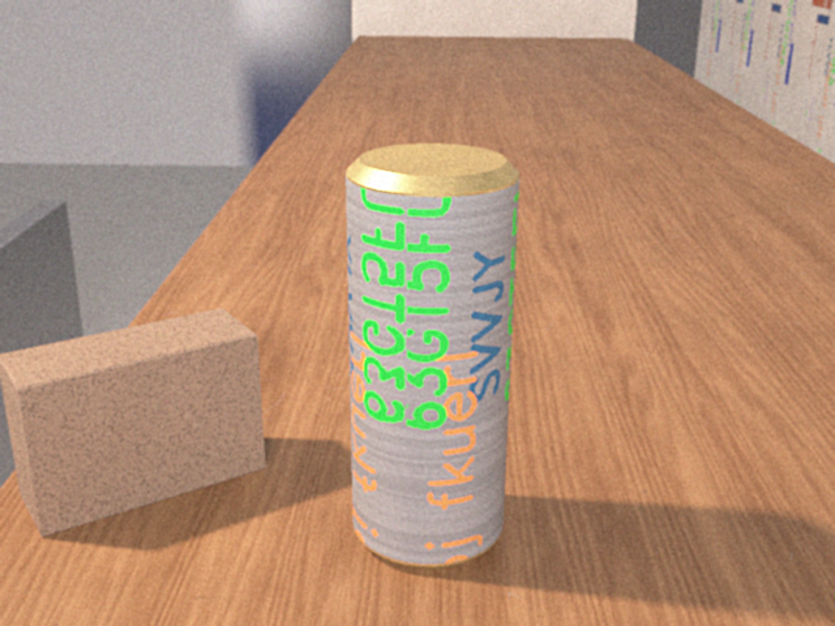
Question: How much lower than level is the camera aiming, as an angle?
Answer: 22 deg

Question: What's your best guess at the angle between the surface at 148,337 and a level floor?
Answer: 0 deg

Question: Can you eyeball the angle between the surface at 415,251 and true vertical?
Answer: 0 deg

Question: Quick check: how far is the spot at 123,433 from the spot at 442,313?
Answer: 13.3cm

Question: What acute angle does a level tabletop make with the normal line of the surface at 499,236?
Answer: 0 deg

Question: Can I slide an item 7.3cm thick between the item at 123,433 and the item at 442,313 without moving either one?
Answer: No

